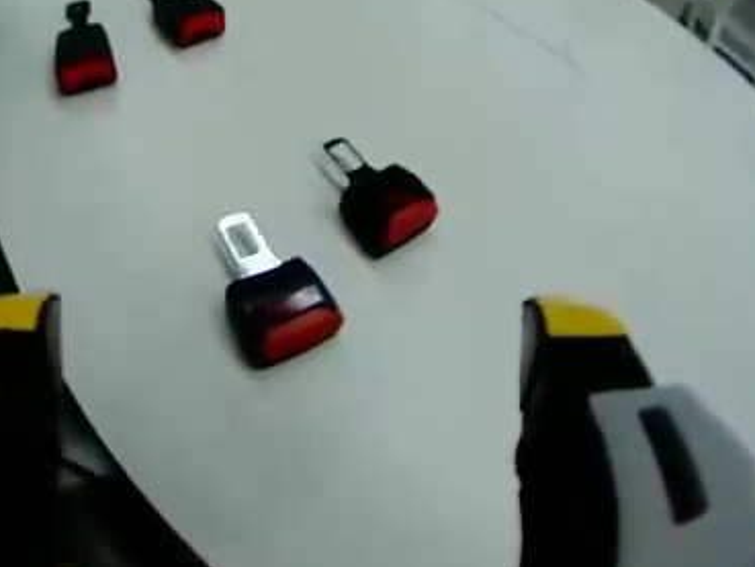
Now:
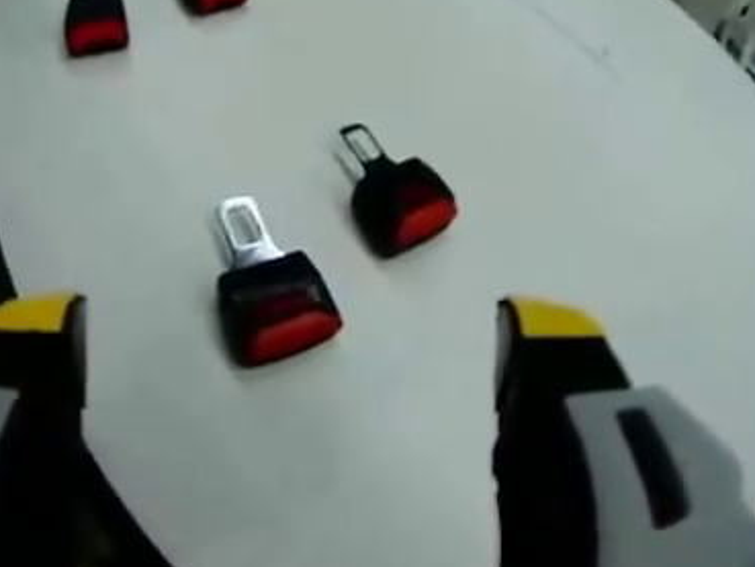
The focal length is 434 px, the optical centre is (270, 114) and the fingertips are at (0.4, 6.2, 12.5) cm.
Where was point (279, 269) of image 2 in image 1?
[281, 275]
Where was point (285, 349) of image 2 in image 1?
[293, 348]
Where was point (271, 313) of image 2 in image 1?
[278, 316]
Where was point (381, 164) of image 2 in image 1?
[364, 173]
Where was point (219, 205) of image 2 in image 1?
[219, 223]
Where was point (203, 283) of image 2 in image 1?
[211, 295]
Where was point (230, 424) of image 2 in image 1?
[247, 423]
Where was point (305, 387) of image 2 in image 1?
[313, 383]
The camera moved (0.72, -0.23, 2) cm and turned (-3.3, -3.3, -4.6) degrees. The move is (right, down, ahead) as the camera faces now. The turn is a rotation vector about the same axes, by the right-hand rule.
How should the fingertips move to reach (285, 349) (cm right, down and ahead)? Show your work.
In image 1: (293, 348)
Lens distortion: large, but it has little effect on this depth
With the camera's turn undone = (293, 348) rotated by (3.3, 3.3, 4.6) degrees = (300, 319)
Shift in y = 319 - 349 = -30 px
Pixels from centre = 319 - 114 = 205 px
Depth = (focal length * move down - pixels from centre * move ahead) / shift = (434 * (-0.23) - 205 * 2) / (-30) = (-99.82 - 410) / (-30) = -509.82 / (-30) = 17.0 cm
Right of the camera ≈ 0.6 cm
Down from the camera ≈ 10.2 cm
From the fingertips = (right, down, depth) - fingertips = (0.6, 10.2, 17.0) - (0.4, 6.2, 12.5) = (0.2, 4.0, 4.5) cm
Would closing now pinch that exact spot? no
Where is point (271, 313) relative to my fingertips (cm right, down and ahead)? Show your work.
In image 1: (278, 316)
Lens distortion: large, but it has little effect on this depth
With the camera's turn undone = (278, 316) rotated by (3.3, 3.3, 4.6) degrees = (288, 288)
Shift in y = 288 - 313 = -25 px
Pixels from centre = 288 - 114 = 174 px
Depth = (focal length * move down - pixels from centre * move ahead) / shift = (434 * (-0.23) - 174 * 2) / (-25) = (-99.82 - 348) / (-25) = -447.82 / (-25) = 17.9 cm
Right of the camera ≈ 0.0 cm
Down from the camera ≈ 8.9 cm
From the fingertips = (right, down, depth) - fingertips = (0.0, 8.9, 17.9) - (0.4, 6.2, 12.5) = (-0.4, 2.7, 5.4) cm
Would closing now pinch that exact spot? no
